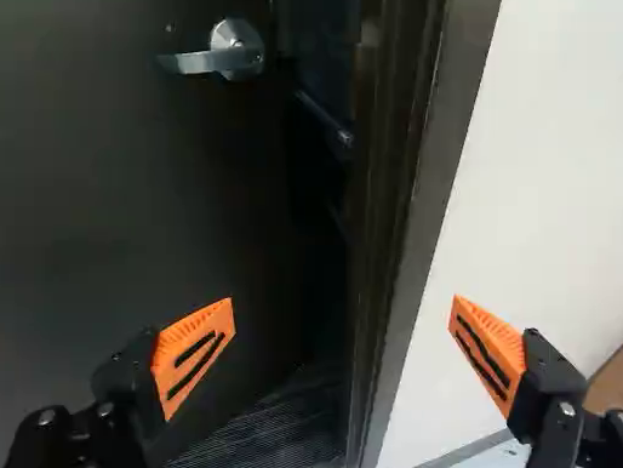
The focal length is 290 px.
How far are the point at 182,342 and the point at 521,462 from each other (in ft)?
3.687

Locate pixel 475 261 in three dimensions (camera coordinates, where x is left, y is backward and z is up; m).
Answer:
(-0.186, -0.311, -0.031)

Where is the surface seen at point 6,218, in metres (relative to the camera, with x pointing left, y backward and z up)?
(0.408, -0.410, 0.020)

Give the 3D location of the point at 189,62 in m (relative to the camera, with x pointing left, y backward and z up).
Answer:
(0.164, -0.404, 0.232)

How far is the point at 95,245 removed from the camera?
0.486 metres

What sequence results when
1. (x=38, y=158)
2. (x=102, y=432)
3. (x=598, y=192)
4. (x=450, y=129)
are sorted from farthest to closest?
(x=38, y=158) > (x=598, y=192) > (x=450, y=129) > (x=102, y=432)

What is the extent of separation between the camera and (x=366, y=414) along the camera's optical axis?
465 millimetres

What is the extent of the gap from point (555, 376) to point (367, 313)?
25.9 cm

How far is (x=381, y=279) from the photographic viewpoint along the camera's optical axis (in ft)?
0.988

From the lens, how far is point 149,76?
42.4cm

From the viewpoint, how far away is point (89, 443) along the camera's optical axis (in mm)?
103

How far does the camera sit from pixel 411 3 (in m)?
0.176

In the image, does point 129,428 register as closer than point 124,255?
Yes

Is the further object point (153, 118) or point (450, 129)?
point (153, 118)

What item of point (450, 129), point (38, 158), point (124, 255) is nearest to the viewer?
point (450, 129)

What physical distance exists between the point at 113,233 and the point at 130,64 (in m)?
0.255

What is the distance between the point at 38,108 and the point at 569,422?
1.839 feet

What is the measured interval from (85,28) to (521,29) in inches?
18.48

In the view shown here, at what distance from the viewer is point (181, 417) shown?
800 mm

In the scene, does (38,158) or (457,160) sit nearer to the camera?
(457,160)

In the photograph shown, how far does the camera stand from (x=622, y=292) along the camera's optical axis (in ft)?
1.556

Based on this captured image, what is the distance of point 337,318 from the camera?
4.045ft

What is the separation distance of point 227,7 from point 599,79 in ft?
1.539
